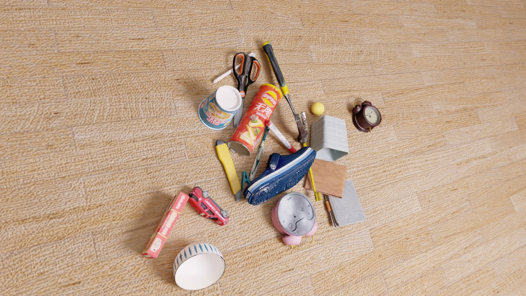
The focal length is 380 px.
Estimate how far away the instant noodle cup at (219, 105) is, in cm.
99.0
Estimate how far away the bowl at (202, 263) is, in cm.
86.2
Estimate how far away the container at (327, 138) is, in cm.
113.0
